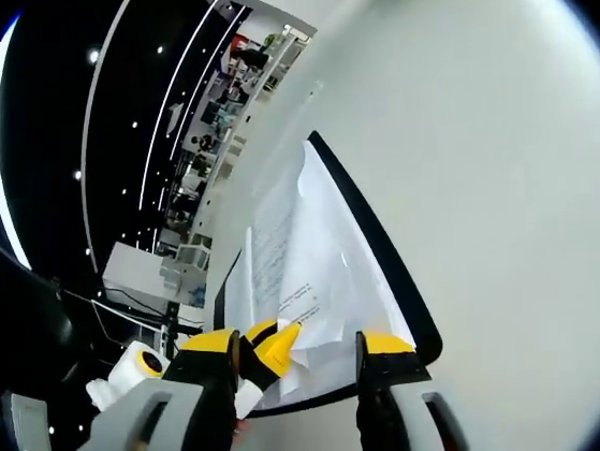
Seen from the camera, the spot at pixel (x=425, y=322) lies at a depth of 10.2 centimeters.
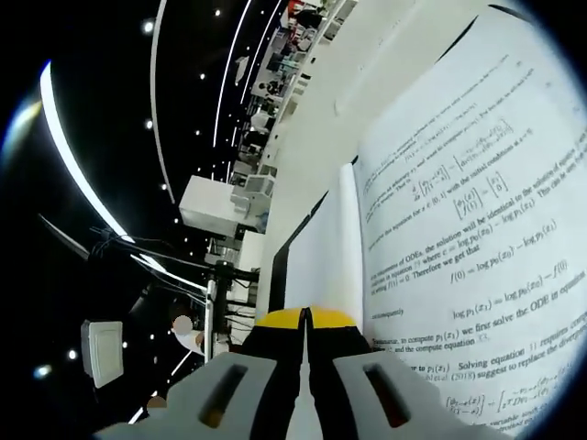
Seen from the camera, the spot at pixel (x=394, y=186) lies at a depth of 9.0 centimeters.
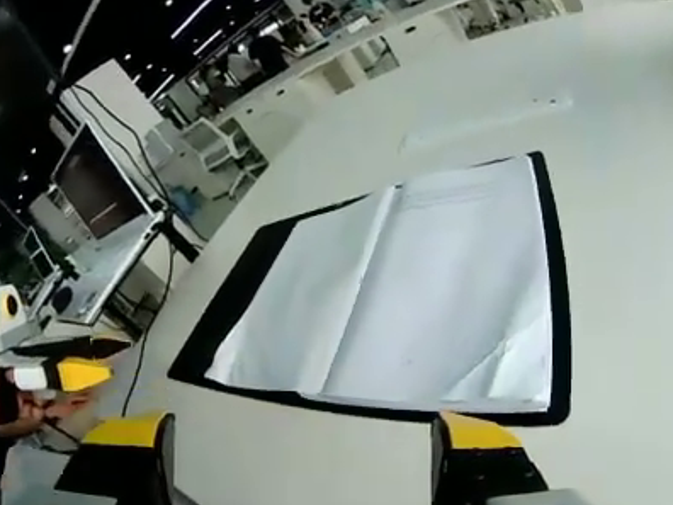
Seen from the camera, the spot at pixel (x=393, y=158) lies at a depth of 57.9 centimeters.
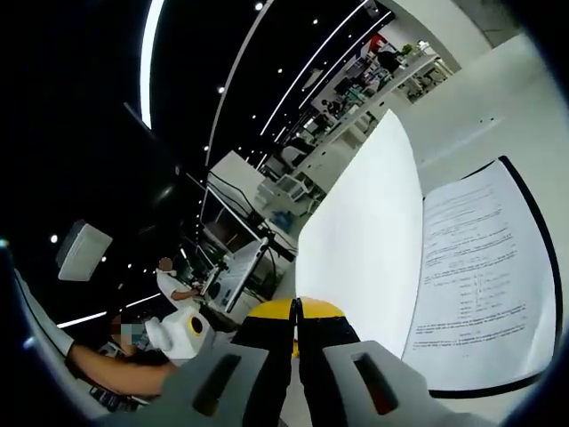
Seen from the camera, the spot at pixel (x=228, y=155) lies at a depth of 462.2 centimeters.
